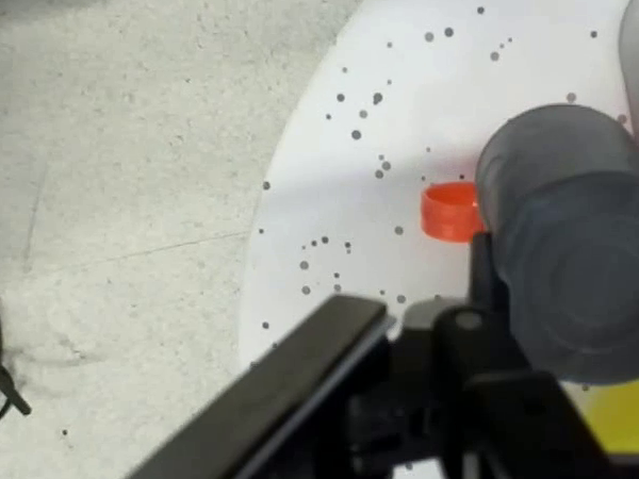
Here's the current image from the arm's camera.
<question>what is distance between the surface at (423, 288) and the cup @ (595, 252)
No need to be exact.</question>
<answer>13 cm</answer>
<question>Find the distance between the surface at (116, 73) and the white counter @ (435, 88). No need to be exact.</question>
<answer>71 cm</answer>
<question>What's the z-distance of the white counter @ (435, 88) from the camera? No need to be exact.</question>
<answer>25 cm</answer>
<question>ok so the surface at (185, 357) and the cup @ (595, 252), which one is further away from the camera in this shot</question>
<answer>The surface at (185, 357)</answer>
